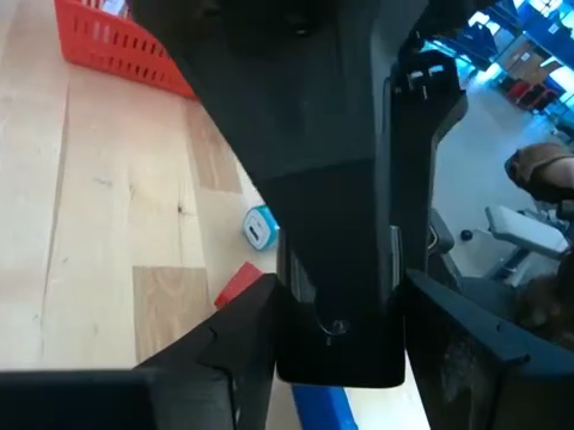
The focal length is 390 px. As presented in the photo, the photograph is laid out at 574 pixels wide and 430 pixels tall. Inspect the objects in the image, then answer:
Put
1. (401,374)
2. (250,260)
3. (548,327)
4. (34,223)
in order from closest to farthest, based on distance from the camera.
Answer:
(401,374) → (34,223) → (250,260) → (548,327)

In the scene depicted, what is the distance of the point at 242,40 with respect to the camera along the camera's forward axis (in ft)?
0.23

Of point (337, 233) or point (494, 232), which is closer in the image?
point (337, 233)

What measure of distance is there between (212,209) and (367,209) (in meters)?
0.24

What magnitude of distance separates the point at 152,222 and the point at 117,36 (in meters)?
0.16

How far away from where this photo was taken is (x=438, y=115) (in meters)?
0.15

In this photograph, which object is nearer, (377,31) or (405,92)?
(377,31)

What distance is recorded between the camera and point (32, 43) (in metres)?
0.32

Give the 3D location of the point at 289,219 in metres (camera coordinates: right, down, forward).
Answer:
(0.001, 0.001, 0.080)

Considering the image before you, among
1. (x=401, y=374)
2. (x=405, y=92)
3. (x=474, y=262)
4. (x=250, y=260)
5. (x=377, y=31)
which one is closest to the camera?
(x=377, y=31)

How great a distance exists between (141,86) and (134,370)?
1.193ft

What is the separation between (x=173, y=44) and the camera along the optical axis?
7.6cm

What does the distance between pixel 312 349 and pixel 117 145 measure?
260mm

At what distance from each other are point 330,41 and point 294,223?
35 millimetres

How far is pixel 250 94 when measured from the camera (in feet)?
0.24

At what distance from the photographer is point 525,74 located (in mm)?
3856

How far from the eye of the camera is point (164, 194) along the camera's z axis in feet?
0.94

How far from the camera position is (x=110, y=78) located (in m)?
0.34

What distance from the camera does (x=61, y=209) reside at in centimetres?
24.1

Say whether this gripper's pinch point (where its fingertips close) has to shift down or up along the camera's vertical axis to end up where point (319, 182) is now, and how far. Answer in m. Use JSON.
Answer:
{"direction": "up", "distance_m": 0.026}

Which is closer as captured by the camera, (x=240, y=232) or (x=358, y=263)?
(x=358, y=263)

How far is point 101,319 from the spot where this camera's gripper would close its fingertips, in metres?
0.16

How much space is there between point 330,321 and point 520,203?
321.2 cm

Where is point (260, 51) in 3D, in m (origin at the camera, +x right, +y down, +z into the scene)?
(-0.005, -0.030, 0.071)

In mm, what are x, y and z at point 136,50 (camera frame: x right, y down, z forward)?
(-124, -136, 326)

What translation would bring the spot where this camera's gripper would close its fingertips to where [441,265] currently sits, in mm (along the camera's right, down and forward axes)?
(120, 24, 222)

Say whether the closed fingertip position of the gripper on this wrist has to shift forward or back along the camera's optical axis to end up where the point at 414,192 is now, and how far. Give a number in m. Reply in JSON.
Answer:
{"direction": "forward", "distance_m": 0.035}
